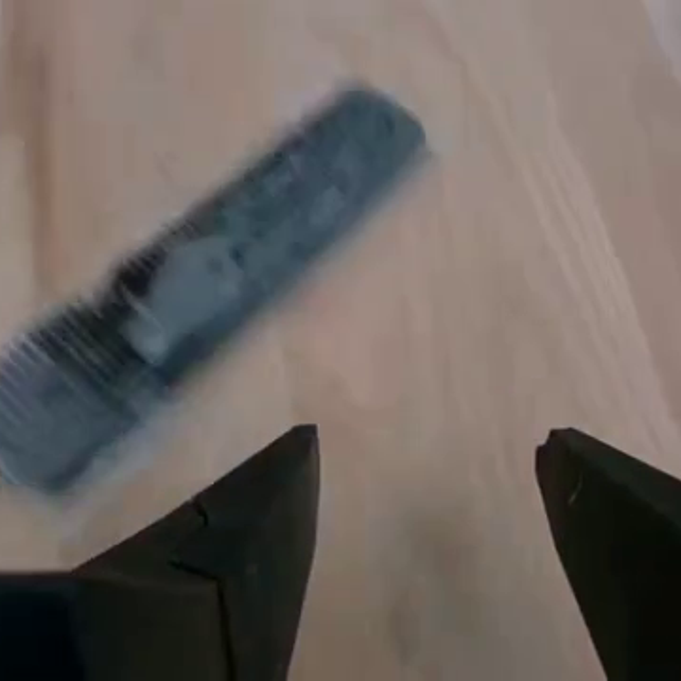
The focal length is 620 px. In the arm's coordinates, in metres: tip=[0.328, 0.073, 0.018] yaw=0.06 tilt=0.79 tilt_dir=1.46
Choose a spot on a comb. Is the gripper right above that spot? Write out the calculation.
Comb: at (48, 403)
Where the gripper would land: (394, 484)
Offset right in the image ≈ -0.071 m
Offset up in the image ≈ 0.012 m
Image right, in the arm's axes = (cos(yaw), sin(yaw)) = (cos(0.06), sin(0.06)) = (0.998, 0.060)
Image up, in the arm's axes = (-sin(yaw), cos(yaw)) = (-0.060, 0.998)
Move = offset right × image right + offset up × image up = -0.071 × (0.998, 0.060) + 0.012 × (-0.060, 0.998) = (-0.072, 0.008) m
New position = tip + move = (0.328, 0.073) + (-0.072, 0.008) = (0.256, 0.081) m
Length of the move = √((-0.072)² + 0.008²) = 0.072 m
Lined up (within 0.02 m)? 0.072 ≥ 0.02, so no
